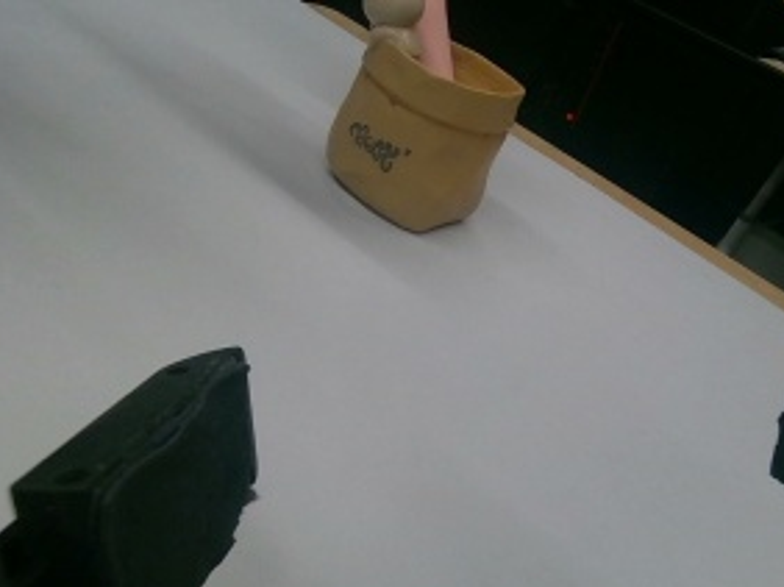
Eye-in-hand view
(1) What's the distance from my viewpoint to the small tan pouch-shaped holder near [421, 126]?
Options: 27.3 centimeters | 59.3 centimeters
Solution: 27.3 centimeters
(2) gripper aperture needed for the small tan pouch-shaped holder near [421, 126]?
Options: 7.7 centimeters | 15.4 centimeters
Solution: 7.7 centimeters
